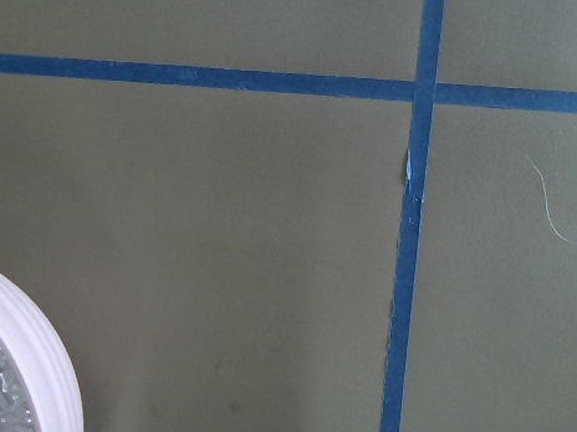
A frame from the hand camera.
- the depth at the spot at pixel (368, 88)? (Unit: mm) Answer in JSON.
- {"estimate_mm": 293}
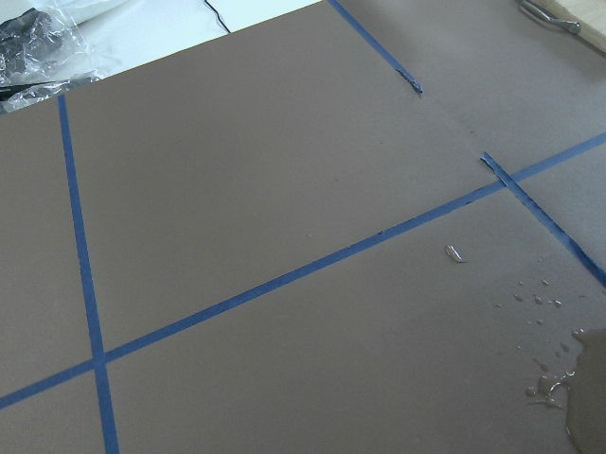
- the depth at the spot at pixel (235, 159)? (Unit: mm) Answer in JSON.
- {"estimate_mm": 481}
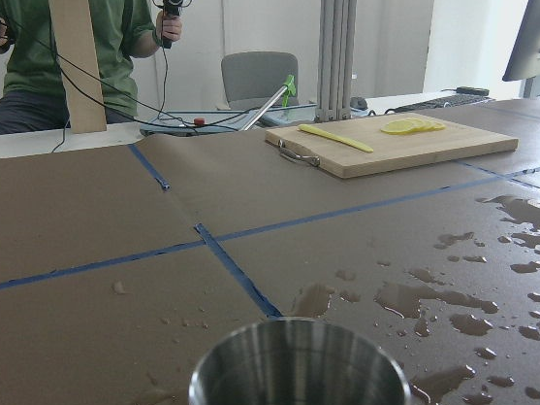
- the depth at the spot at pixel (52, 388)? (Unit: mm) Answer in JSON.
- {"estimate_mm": 251}
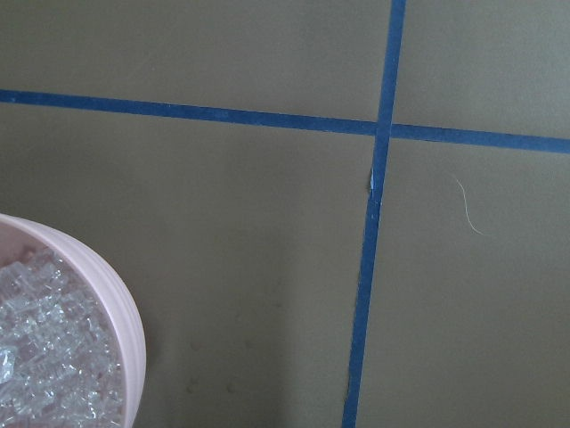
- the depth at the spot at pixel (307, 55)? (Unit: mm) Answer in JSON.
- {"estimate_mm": 306}
